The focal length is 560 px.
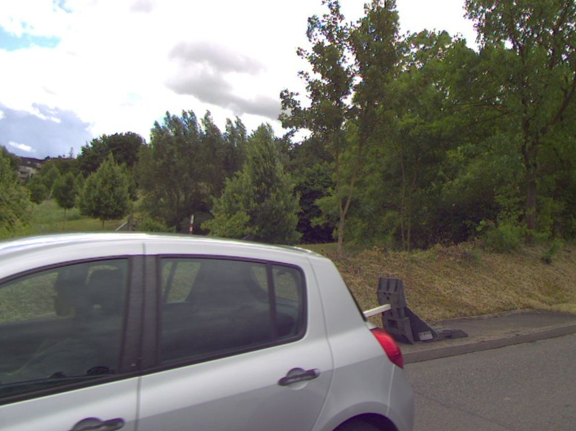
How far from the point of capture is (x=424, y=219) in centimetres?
1993

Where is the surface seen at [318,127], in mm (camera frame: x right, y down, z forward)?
(647, -1825, 12162)

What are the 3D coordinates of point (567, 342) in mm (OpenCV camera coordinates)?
(3803, 1660, 7696)

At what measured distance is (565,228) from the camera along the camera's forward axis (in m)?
16.8

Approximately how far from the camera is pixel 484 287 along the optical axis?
418 inches

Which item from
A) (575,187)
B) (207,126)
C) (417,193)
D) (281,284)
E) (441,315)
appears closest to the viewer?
(281,284)

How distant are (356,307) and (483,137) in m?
13.7

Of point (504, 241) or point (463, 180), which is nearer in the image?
point (504, 241)

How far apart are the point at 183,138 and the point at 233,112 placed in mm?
8754

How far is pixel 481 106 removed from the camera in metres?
18.3

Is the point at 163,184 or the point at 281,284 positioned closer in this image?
the point at 281,284

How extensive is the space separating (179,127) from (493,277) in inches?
2326

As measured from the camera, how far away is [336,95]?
37.4 ft

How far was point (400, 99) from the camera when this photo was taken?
37.6 ft

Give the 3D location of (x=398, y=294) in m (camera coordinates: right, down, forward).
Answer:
(0.59, 0.41, 3.02)

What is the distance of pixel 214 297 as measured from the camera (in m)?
2.84

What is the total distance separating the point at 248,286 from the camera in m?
2.87

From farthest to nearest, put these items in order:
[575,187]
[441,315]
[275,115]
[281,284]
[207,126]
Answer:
1. [207,126]
2. [575,187]
3. [275,115]
4. [441,315]
5. [281,284]

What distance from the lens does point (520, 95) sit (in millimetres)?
13702

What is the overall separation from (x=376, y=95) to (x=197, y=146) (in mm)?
54494

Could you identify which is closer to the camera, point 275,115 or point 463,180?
point 275,115

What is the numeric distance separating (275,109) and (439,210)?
9749 mm

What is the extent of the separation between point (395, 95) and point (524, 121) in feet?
14.6
